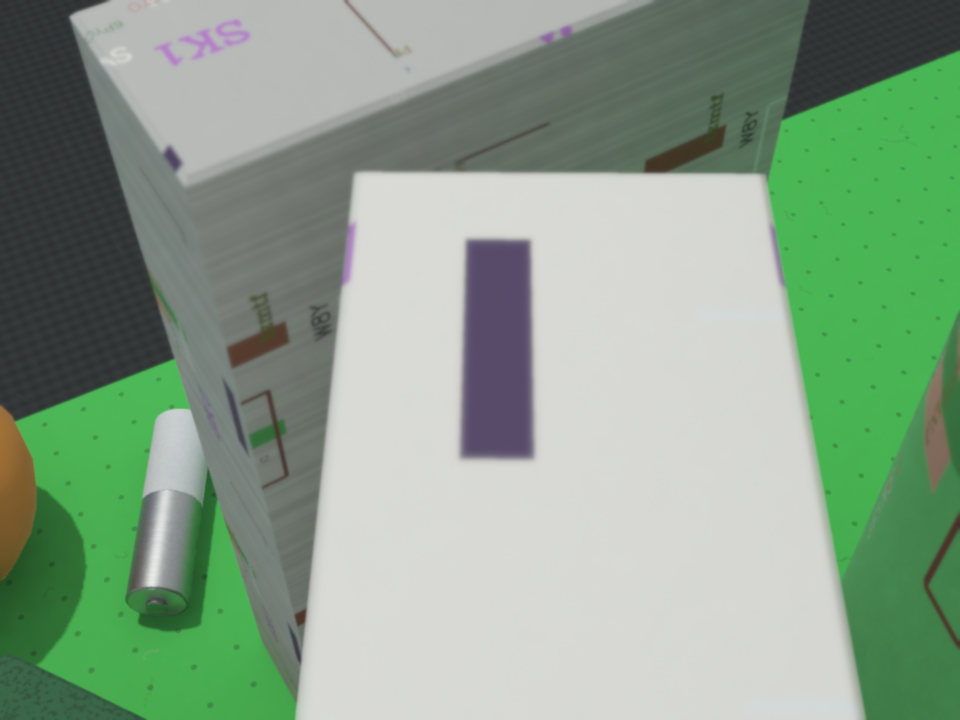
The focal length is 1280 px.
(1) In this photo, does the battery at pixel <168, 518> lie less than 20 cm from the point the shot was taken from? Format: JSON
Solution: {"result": false}
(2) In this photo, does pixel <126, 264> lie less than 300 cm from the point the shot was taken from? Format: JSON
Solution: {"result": true}
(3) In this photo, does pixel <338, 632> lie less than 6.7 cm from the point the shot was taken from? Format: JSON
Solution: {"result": false}
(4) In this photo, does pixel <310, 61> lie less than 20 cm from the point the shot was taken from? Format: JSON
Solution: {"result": true}
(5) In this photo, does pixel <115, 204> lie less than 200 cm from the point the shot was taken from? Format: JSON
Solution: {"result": true}
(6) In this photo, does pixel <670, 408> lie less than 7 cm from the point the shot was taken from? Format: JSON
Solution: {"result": false}
